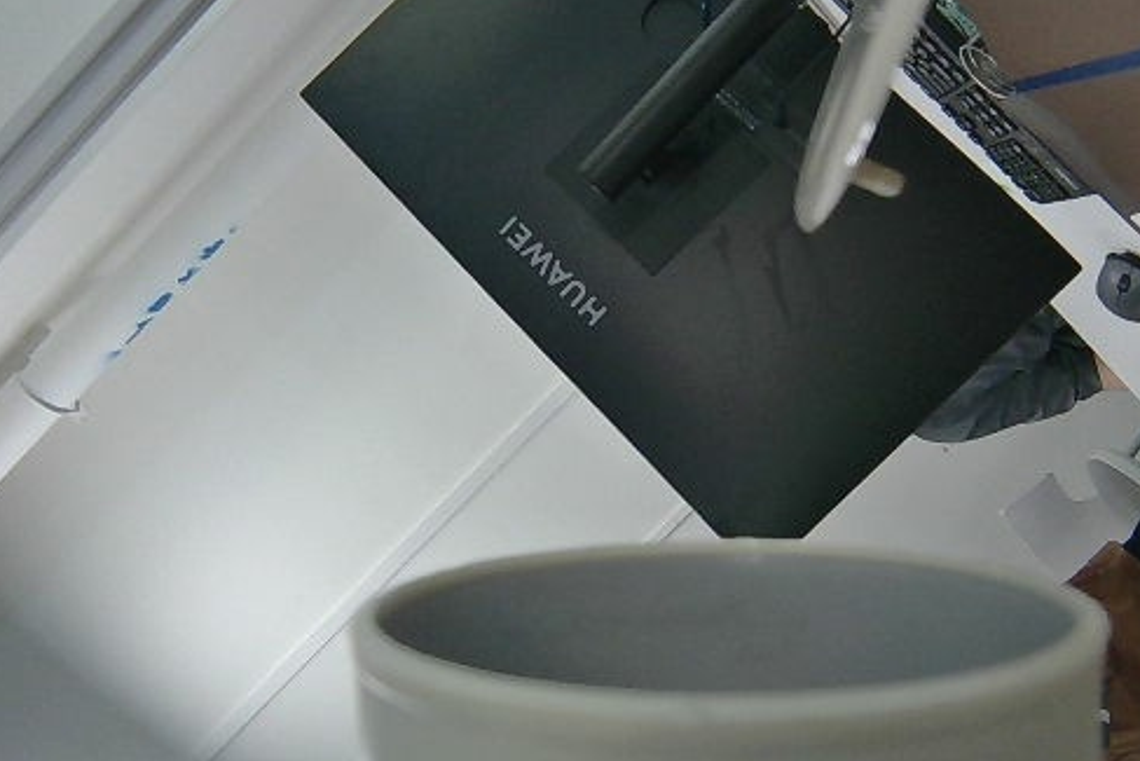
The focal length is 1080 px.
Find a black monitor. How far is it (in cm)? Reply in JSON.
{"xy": [766, 354], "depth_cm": 77.5}
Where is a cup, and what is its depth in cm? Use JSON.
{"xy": [733, 745], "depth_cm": 8.7}
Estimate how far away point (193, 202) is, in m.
2.118
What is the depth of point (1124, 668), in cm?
188.7
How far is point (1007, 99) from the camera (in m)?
0.815
